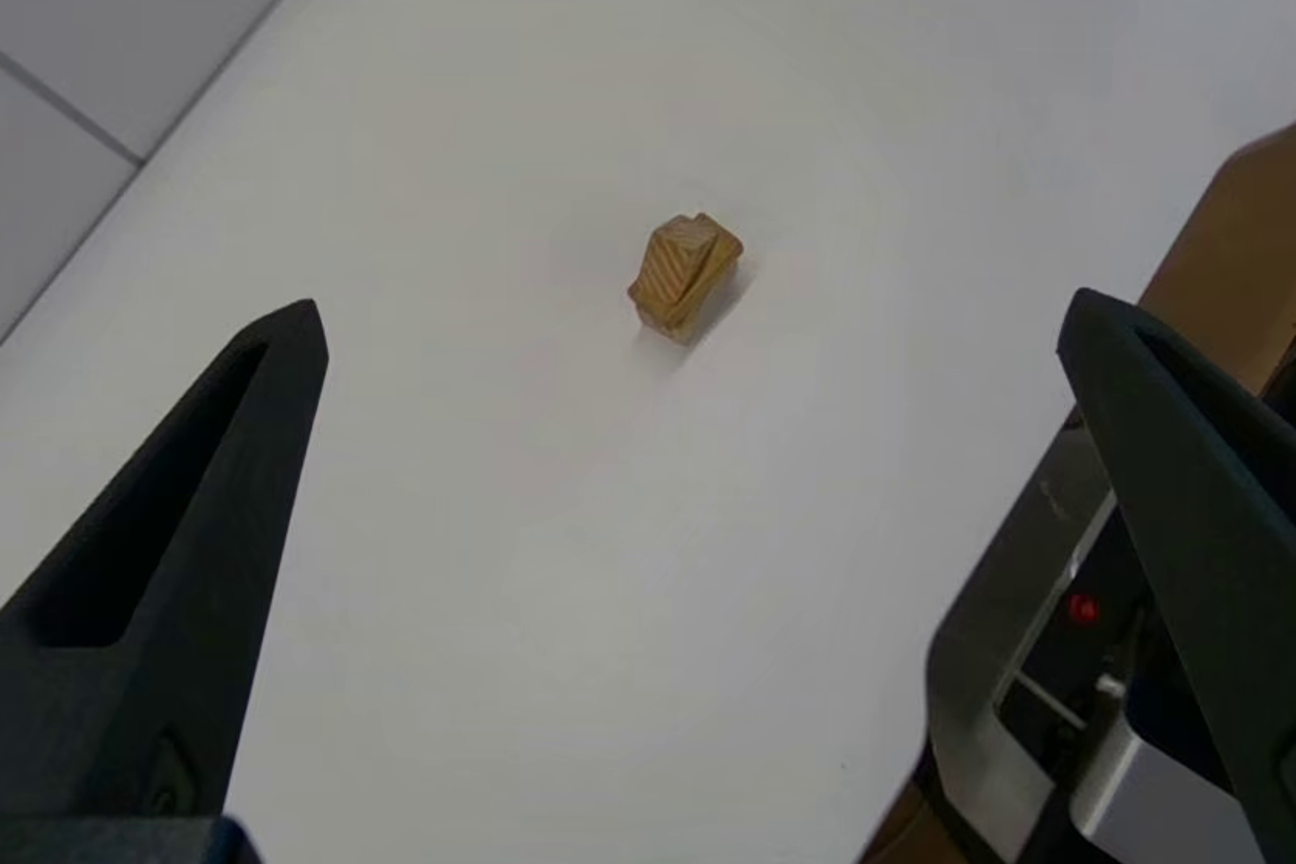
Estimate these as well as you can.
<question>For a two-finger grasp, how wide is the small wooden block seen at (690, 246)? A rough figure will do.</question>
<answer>4 centimeters</answer>
